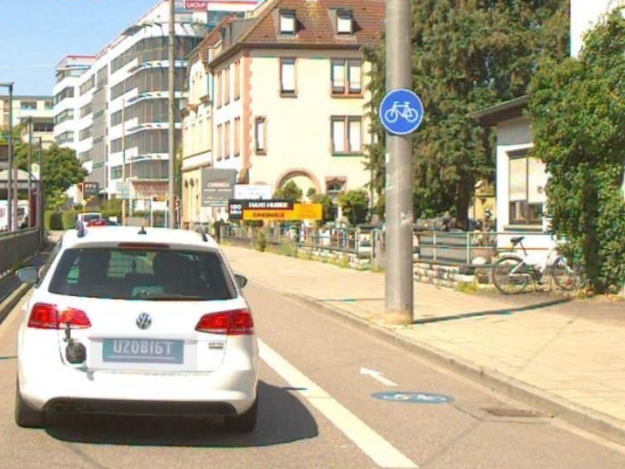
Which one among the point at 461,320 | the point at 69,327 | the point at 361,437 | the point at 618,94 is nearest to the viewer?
the point at 69,327

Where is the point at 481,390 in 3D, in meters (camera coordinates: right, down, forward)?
(1.65, 1.47, 14.28)

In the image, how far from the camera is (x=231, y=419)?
9140 mm

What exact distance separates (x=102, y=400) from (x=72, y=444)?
1114 mm

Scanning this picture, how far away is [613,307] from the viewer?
73.0 feet

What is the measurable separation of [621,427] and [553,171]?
620 inches

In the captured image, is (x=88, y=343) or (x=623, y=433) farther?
(x=623, y=433)

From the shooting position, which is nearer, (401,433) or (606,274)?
(401,433)

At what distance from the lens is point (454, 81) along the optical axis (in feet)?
158

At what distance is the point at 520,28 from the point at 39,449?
39.9m

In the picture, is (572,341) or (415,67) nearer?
(572,341)

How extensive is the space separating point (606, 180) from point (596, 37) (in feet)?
7.81

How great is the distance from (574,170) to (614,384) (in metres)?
12.6

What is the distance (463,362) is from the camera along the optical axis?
15.3 m

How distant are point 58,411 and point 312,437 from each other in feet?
8.19

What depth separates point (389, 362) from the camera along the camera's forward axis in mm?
16630

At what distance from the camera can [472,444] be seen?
10.4 m

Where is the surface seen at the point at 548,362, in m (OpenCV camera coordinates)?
(2.50, 1.30, 15.49)

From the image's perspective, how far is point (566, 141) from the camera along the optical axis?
2541cm

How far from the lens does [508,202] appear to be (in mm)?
31442

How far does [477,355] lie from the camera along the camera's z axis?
54.0 feet

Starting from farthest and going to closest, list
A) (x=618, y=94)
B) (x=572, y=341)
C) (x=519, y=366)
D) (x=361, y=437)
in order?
(x=618, y=94) → (x=572, y=341) → (x=519, y=366) → (x=361, y=437)

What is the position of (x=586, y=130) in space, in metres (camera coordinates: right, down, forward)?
(4.70, -1.72, 25.13)
